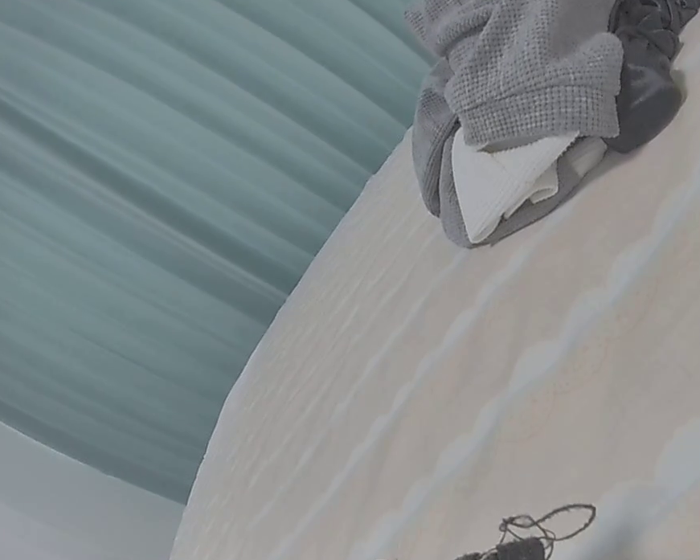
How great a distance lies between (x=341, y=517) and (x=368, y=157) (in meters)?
1.379

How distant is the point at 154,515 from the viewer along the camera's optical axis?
2.244 metres

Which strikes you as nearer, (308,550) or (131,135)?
(308,550)

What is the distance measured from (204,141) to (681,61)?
1531mm

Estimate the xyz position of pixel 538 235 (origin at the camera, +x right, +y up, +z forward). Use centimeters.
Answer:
(10.2, 2.8, 21.8)

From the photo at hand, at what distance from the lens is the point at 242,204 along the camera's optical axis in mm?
1593

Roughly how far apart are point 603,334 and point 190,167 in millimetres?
1627

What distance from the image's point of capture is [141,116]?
147.7 cm

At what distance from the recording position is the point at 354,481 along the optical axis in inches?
9.72

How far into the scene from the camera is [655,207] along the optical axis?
0.146 metres

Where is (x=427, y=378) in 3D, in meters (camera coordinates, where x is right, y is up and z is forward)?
(0.044, -0.056, 0.233)

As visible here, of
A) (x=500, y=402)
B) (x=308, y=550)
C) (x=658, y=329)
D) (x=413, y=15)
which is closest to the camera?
(x=658, y=329)

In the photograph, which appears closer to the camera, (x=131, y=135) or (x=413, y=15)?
(x=413, y=15)

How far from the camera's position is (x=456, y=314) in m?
0.247

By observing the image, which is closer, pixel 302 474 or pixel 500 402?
pixel 500 402

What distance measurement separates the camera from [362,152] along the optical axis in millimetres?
1484

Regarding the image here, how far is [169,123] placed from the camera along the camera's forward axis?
1.485 metres

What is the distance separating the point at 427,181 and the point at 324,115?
47.45 inches

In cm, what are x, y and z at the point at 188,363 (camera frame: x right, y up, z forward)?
(-75.9, -35.5, 192.8)

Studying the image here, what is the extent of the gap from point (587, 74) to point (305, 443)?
36.9 centimetres

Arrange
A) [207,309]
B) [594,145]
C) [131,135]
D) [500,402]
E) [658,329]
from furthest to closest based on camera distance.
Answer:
[207,309], [131,135], [594,145], [500,402], [658,329]

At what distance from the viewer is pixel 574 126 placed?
17.3 cm

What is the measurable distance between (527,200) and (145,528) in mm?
2755
